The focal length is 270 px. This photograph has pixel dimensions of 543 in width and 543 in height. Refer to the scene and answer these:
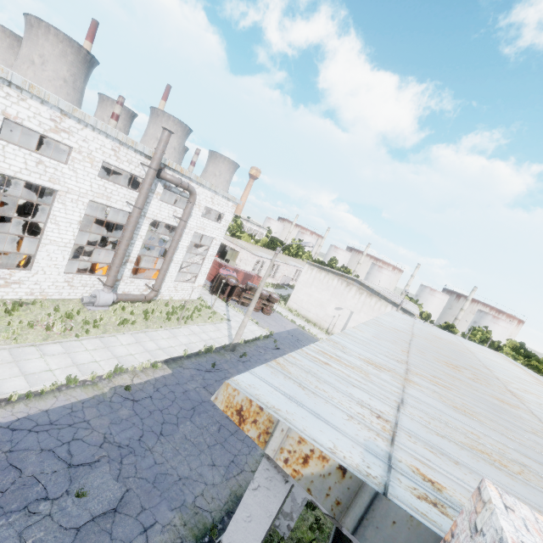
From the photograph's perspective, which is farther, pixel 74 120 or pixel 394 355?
pixel 74 120

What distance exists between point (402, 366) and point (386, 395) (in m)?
2.27

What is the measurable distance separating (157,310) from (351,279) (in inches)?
1040

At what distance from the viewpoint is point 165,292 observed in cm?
2506

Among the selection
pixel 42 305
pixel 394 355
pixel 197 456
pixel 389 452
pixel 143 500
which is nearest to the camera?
pixel 389 452

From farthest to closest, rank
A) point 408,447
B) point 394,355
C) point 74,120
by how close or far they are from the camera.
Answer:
point 74,120
point 394,355
point 408,447

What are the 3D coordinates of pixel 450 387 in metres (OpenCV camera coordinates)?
(3.66, 2.37, 5.57)

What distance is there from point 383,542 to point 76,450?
38.3 feet

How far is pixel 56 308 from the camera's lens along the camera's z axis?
16438 mm

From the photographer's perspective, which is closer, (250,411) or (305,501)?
(250,411)

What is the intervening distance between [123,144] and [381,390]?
1945 centimetres

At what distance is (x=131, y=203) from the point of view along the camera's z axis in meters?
18.9

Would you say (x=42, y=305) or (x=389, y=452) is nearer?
(x=389, y=452)

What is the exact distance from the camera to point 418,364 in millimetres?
6547

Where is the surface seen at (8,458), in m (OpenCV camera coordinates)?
(-8.27, 5.87, 8.52)

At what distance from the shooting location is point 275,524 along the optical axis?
398 inches

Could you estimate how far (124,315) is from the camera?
19.6 meters

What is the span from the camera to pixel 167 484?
32.5 feet

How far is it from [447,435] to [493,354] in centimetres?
1636

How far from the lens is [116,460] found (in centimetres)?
991

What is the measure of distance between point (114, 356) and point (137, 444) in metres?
5.79

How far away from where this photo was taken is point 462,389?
5.79 meters

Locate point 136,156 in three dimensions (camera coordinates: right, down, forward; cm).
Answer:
(-889, -756, 1784)
